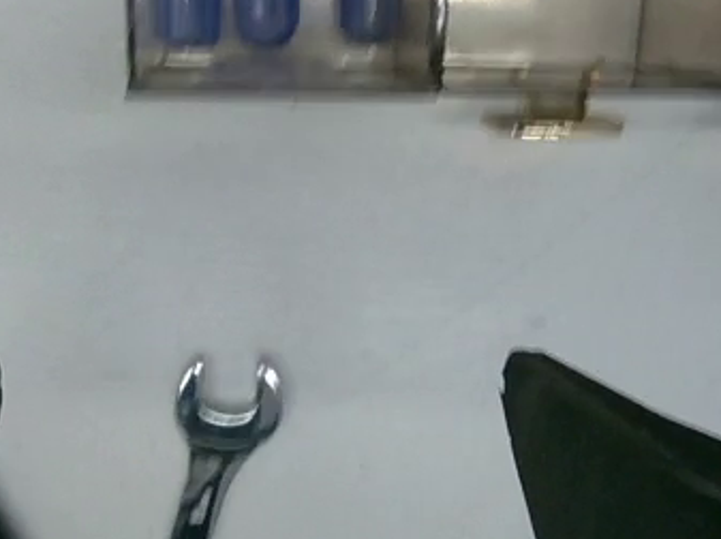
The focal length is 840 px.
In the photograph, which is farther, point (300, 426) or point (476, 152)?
point (300, 426)

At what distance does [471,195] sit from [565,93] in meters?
0.04

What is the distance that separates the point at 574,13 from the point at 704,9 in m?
0.04

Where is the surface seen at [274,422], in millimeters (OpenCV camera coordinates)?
(-31, 55, 303)

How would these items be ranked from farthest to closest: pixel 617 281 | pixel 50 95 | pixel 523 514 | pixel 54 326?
pixel 523 514, pixel 617 281, pixel 54 326, pixel 50 95

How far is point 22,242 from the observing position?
10.74 inches

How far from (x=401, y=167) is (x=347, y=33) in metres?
0.05

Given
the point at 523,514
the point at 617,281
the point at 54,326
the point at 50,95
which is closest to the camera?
the point at 50,95

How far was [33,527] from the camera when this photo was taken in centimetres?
30.5

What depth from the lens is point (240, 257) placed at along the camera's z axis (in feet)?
0.94

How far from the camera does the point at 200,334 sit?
11.47 inches

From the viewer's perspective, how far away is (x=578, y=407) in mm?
119

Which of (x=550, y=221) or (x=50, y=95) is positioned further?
(x=550, y=221)

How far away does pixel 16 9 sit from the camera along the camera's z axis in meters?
0.25

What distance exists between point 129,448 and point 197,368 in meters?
0.04

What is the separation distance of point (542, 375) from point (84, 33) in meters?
0.19

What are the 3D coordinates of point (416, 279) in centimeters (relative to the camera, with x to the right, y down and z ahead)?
(1.8, 0.3, 29.6)

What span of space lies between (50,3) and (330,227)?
116 millimetres

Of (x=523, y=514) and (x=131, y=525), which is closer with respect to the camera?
(x=131, y=525)

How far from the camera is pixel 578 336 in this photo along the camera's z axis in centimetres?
31.2

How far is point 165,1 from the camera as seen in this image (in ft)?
0.78

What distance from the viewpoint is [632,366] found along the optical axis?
318 millimetres

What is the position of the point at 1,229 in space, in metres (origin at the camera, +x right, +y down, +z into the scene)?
(-0.121, -0.013, 0.271)
